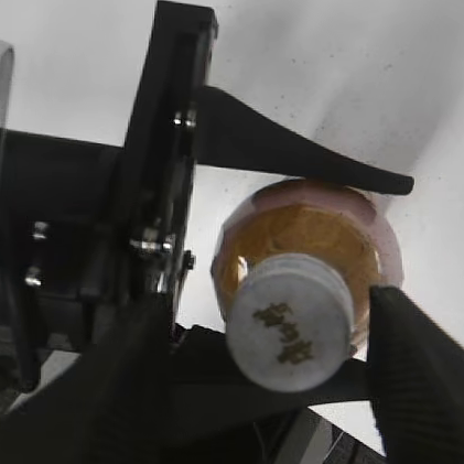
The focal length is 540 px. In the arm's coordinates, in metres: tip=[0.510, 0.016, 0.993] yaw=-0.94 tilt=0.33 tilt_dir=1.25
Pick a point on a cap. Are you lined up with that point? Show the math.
Cap: at (289, 321)
Going straight down, the gripper lands at: (273, 326)
Error right in the picture ≈ 0.003 m
Error up in the picture ≈ 0.001 m
Picture right, in the arm's axes = (cos(yaw), sin(yaw)) = (cos(-0.94), sin(-0.94)) = (0.590, -0.808)
Picture up, in the arm's axes = (-sin(yaw), cos(yaw)) = (0.808, 0.590)
Move = error right × picture right + error up × picture up = 0.003 × (0.590, -0.808) + 0.001 × (0.808, 0.590) = (0.003, -0.002) m
New position = tip + move = (0.510, 0.016) + (0.003, -0.002) = (0.513, 0.014) m
Distance to move = √(0.003² + (-0.002)²) = 0.004 m
Lined up (within 0.02 m)? 0.004 < 0.02, so yes
